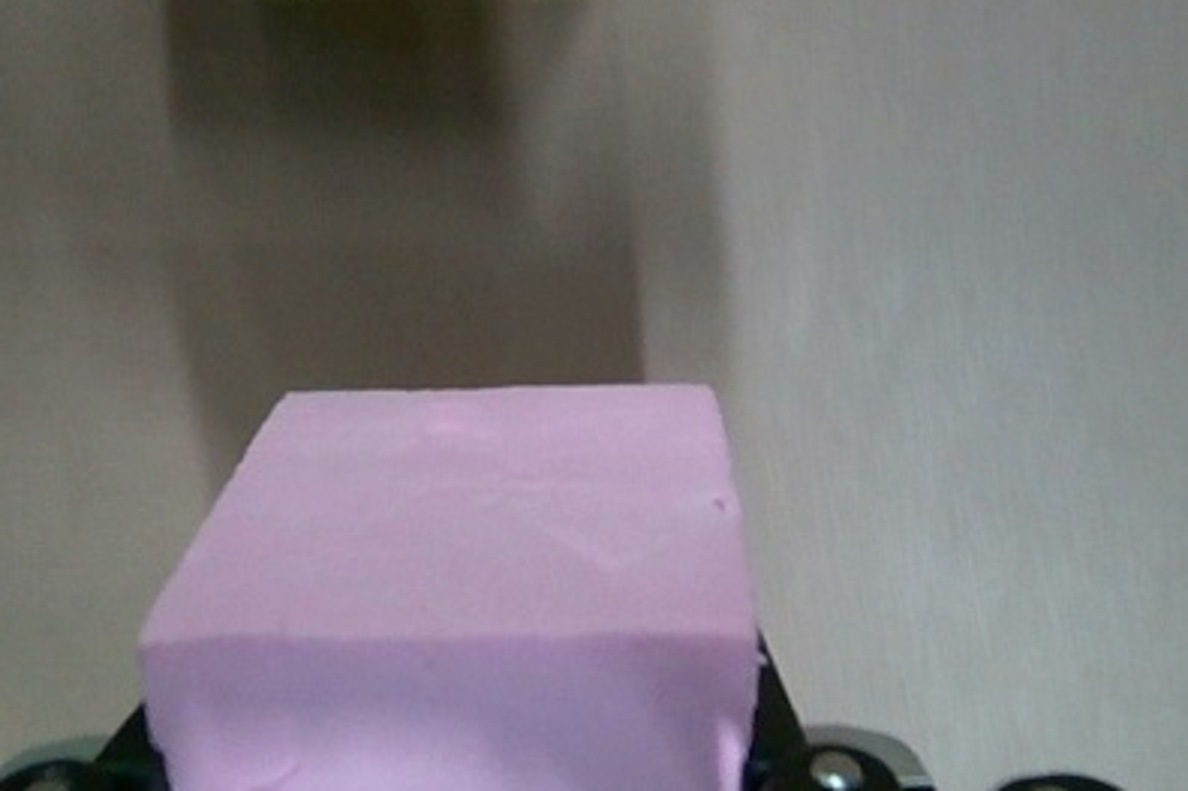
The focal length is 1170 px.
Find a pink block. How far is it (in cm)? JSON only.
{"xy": [452, 630], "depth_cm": 11.2}
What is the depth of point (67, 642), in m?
0.218
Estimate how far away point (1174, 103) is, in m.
0.191
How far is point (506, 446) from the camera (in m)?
0.144
